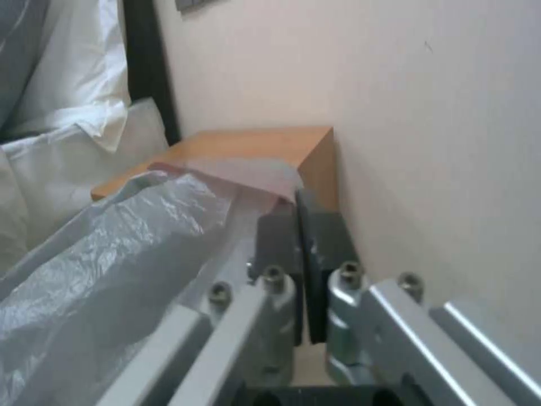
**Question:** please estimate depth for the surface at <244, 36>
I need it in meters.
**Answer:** 0.636 meters.

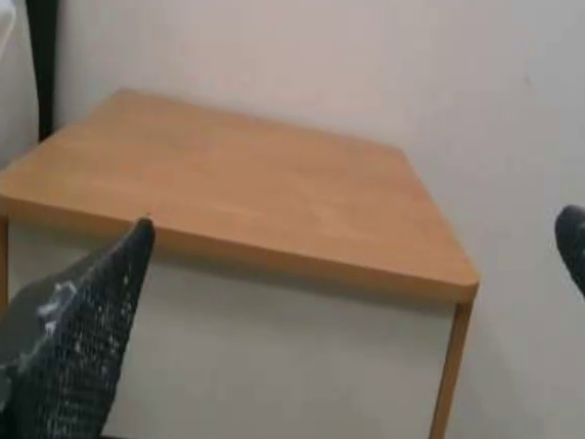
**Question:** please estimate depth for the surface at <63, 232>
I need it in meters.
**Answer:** 0.399 meters.

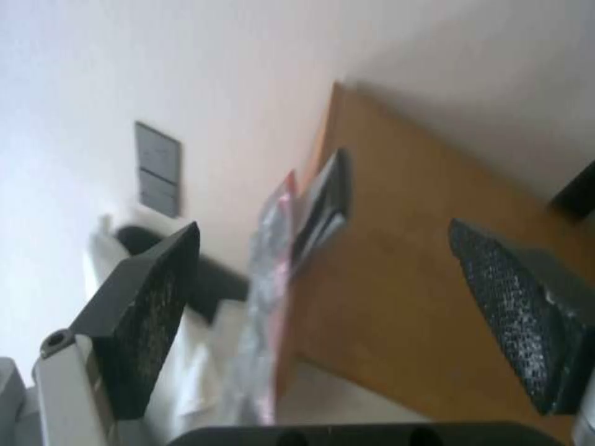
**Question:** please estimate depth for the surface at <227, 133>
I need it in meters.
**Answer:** 0.541 meters.

